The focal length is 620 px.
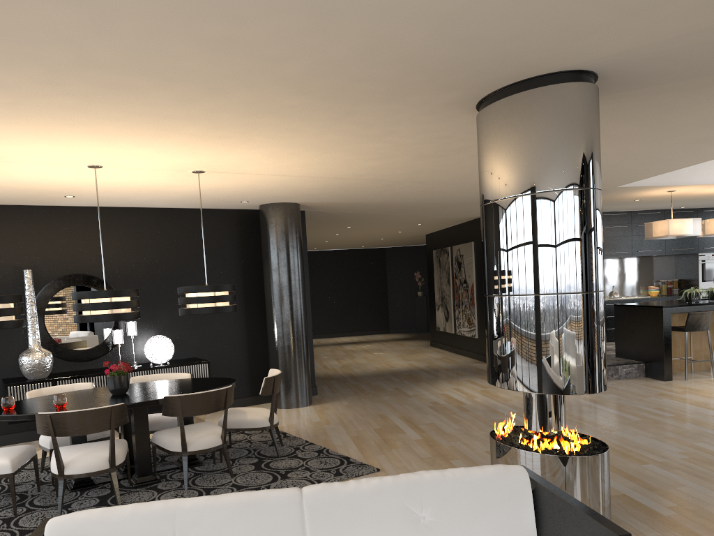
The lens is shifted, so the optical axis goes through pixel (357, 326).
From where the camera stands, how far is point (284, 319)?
26.8 ft

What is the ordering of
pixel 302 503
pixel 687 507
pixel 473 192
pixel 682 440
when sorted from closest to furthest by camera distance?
pixel 302 503 → pixel 687 507 → pixel 682 440 → pixel 473 192

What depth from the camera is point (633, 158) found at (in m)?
6.29

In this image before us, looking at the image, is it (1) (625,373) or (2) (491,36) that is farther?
(1) (625,373)

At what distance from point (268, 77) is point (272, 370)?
3.45 metres

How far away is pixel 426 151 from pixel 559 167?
2063mm

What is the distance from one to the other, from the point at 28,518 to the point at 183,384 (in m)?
1.68

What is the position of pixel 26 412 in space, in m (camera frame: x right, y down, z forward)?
(-2.56, 0.66, 4.75)

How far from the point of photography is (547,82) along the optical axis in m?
3.52

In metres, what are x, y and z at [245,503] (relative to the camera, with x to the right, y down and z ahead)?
(-0.44, 0.69, 2.40)

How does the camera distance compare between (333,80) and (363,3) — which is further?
(333,80)

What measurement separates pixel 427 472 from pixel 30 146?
3.79 meters

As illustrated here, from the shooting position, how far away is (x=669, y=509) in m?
4.09

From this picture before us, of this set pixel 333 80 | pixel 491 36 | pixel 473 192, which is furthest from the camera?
pixel 473 192

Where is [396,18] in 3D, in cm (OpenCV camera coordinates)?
(17, -133, 265)

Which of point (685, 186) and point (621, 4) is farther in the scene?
point (685, 186)

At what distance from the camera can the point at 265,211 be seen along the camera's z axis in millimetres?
8128

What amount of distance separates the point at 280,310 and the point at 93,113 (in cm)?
458

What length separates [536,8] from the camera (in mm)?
2633

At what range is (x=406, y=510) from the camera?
8.16ft

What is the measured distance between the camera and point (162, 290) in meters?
7.95

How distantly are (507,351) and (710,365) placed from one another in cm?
721

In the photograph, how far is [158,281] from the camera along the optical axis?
26.0 ft
